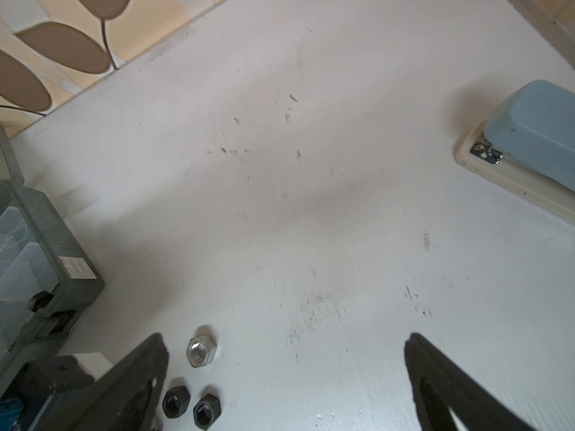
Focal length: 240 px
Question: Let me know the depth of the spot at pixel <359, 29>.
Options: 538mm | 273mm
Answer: 273mm

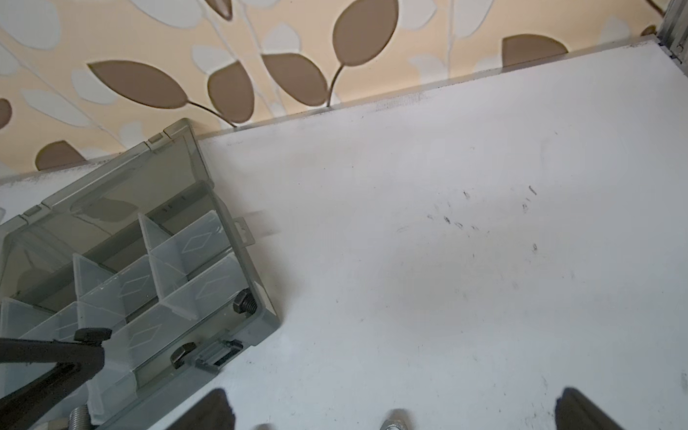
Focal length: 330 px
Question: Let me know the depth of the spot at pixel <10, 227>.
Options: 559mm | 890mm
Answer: 559mm

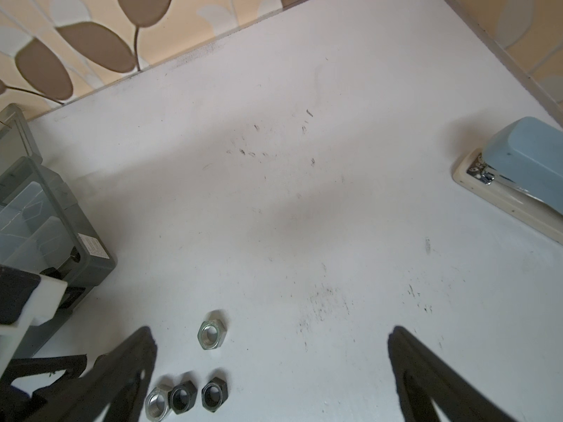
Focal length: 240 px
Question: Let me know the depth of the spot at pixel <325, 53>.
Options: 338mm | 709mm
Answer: 338mm

